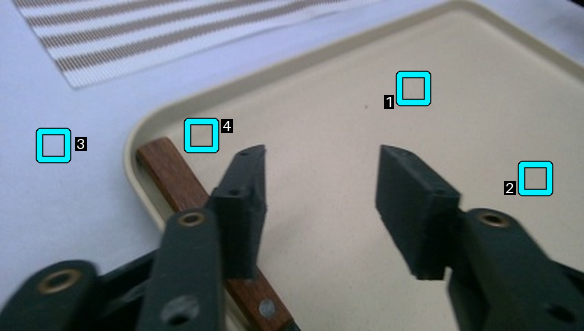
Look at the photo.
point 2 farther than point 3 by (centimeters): 6.1
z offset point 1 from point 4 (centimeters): 6.7
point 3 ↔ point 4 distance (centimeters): 6.9
